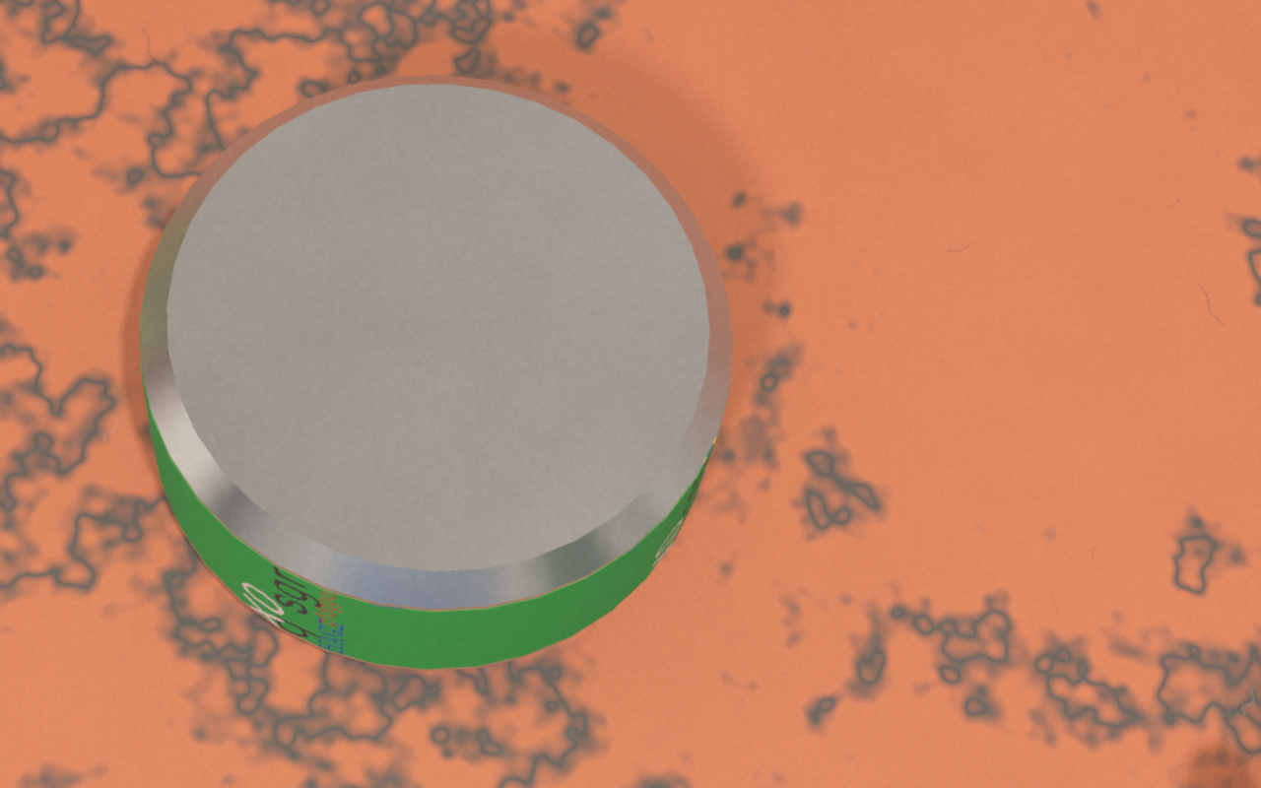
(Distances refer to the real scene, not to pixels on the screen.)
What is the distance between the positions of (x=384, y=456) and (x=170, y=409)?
0.100 feet

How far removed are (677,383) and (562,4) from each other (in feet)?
0.307

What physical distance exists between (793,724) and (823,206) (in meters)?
0.089

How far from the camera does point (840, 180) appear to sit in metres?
0.416

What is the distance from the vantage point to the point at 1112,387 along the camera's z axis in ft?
1.330

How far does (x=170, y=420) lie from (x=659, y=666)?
0.082 meters

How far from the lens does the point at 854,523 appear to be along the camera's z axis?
39.0 centimetres

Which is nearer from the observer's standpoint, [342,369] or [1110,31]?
[342,369]

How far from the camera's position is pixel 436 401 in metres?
0.353

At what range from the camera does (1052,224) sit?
1.367 feet

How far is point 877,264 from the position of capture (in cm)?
41.0

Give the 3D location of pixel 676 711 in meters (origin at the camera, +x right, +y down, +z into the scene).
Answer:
(0.007, 0.047, 0.375)

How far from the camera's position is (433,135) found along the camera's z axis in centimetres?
37.0

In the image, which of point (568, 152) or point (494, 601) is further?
point (568, 152)

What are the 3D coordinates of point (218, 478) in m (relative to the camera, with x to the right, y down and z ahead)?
(-0.056, 0.012, 0.345)

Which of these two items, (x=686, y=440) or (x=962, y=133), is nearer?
(x=686, y=440)

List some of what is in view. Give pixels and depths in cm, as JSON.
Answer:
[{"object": "can", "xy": [432, 369], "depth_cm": 35.5}]

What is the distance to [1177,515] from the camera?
15.64 inches
